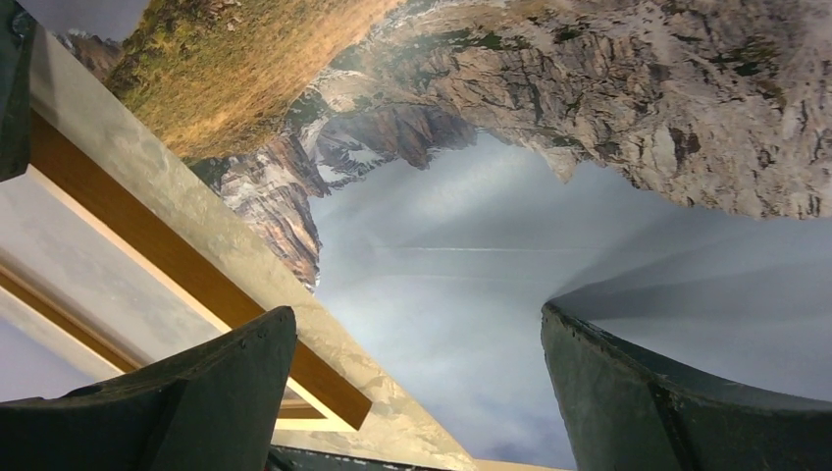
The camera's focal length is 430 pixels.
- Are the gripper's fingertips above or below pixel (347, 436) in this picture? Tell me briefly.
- In the picture, the gripper's fingertips are above pixel (347, 436).
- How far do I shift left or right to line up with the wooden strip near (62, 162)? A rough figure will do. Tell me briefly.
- About 17 cm to the left, I think.
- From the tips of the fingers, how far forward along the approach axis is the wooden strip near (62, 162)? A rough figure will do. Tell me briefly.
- 8 cm ahead.
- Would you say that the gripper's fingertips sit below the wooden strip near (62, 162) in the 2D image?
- Yes.
